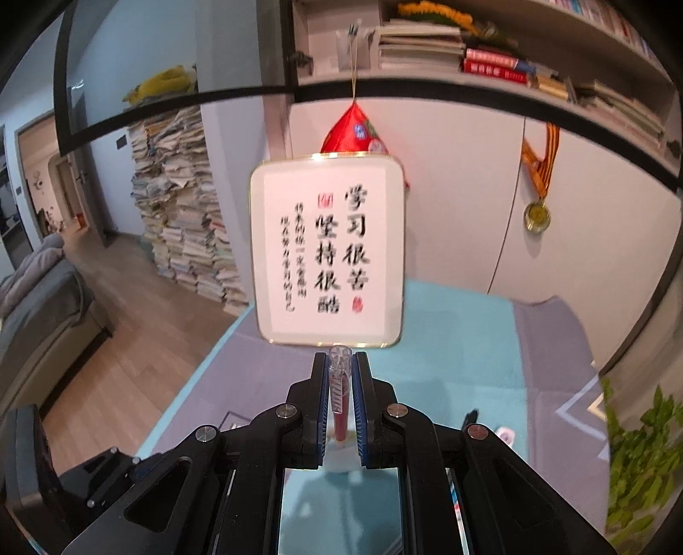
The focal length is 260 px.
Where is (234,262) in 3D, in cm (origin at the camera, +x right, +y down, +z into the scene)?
(-42.4, -11.6, 99.6)

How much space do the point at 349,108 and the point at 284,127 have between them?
184 mm

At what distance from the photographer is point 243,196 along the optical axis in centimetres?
65.1

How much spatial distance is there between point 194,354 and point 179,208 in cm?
65.1

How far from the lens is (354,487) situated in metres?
0.206

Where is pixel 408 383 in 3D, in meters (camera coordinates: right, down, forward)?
(0.084, 0.111, 0.297)

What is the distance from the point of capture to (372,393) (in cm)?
9.0

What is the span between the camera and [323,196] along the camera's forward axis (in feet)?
0.985

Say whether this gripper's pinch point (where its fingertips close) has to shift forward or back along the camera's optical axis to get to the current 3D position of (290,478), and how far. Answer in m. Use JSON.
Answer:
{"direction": "forward", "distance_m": 0.086}

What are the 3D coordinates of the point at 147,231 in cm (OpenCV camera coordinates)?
(-114.9, -36.1, 123.4)

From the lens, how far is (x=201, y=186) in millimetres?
812

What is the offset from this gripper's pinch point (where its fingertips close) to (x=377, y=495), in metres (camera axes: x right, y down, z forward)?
(0.036, 0.161, 0.069)

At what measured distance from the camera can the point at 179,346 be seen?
3.351 feet

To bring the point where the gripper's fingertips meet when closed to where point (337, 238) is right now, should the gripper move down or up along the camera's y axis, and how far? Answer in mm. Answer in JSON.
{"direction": "up", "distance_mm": 101}

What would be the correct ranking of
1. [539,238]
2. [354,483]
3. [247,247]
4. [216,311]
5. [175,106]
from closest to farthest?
[354,483] < [175,106] < [539,238] < [247,247] < [216,311]

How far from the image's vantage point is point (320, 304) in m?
0.333

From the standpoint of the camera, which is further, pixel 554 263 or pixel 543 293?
pixel 543 293

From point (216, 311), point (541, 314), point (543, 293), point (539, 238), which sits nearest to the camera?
point (541, 314)

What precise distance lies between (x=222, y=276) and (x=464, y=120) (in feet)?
3.474

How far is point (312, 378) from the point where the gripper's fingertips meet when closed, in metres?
0.033

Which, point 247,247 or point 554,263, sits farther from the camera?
point 247,247

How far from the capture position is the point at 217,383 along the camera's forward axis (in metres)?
0.305

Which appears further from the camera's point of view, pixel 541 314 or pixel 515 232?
pixel 515 232

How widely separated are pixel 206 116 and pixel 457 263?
2.507 ft

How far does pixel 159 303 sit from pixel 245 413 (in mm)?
1348

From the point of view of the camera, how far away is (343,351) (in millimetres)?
117

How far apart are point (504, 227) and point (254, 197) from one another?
50.0 cm
